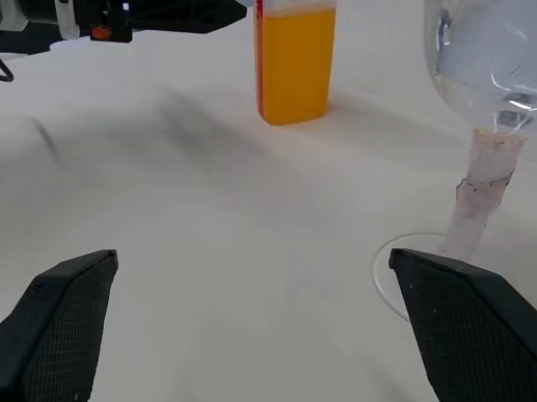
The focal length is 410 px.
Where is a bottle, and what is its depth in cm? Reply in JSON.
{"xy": [295, 4], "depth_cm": 27.9}
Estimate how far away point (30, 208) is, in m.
0.271
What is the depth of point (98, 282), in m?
0.088
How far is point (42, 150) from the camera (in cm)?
33.1
